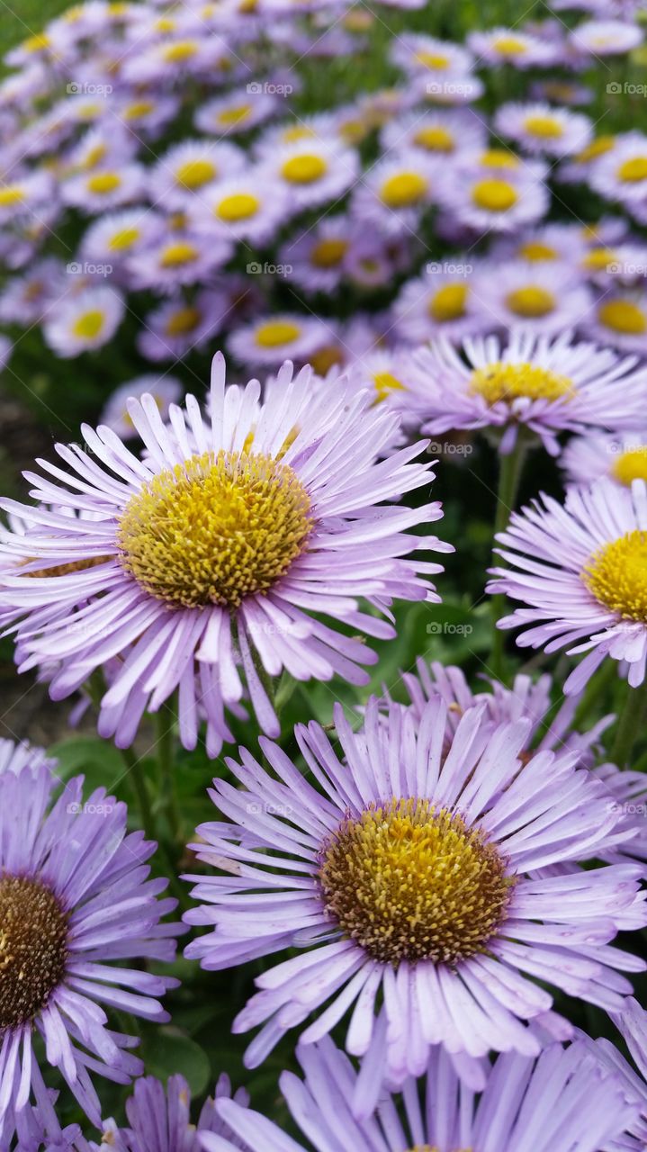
A grasp on the pollen-covered disc florets at (214, 527) requires a jaw opening of about 17mm.
A grasp on the flower head at (415, 887) requires a jaw opening of about 46mm.
At its longest, the purple daisy flower at (526, 386) measures roughly 34mm.
